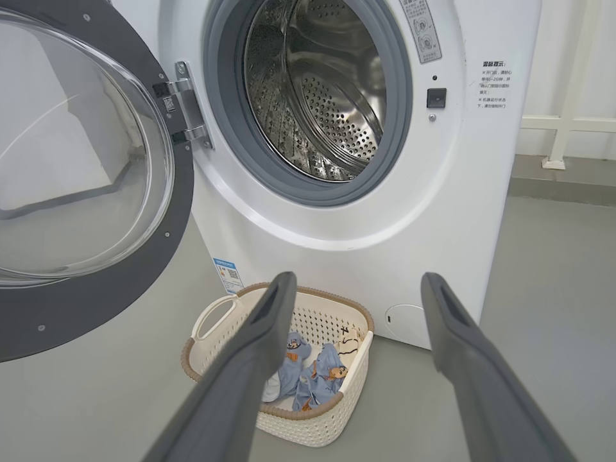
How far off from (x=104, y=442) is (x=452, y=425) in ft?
1.808

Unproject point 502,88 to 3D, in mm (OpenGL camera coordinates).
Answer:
(189, 140, -287)

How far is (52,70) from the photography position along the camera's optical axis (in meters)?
0.393

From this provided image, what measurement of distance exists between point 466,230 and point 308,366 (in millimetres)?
376

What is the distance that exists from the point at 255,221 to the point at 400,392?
15.07 inches

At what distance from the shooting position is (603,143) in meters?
0.918

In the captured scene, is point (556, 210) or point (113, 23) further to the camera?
point (556, 210)

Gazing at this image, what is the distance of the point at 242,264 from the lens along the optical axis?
0.681m

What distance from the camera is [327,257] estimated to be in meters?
0.542

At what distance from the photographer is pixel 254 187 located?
0.562 meters

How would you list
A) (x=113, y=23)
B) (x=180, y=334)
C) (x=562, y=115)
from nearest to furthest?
(x=113, y=23)
(x=180, y=334)
(x=562, y=115)

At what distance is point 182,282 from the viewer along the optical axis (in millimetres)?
885

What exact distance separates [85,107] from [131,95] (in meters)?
0.056

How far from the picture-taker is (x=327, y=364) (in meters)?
0.489

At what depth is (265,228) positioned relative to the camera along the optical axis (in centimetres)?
58.2

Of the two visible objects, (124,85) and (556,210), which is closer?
(124,85)

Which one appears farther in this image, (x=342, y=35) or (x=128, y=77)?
(x=342, y=35)

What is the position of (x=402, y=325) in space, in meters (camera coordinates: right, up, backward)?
(0.164, -0.165, -0.539)

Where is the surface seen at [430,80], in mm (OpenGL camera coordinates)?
(134, 166, -334)

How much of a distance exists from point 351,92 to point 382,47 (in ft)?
1.268

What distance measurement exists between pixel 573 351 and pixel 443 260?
0.338 meters

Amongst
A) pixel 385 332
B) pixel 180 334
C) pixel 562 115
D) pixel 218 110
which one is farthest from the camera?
pixel 562 115

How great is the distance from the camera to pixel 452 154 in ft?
1.167
